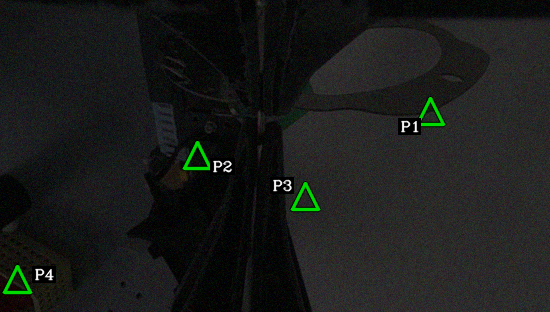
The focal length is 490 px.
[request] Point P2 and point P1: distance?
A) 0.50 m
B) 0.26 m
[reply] B
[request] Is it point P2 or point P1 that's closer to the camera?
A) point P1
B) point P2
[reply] A
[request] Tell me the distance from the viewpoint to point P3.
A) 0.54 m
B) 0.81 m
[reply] A
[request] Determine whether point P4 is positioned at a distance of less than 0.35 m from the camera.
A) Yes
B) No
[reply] B
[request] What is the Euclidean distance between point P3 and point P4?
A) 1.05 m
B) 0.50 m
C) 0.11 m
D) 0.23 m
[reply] B
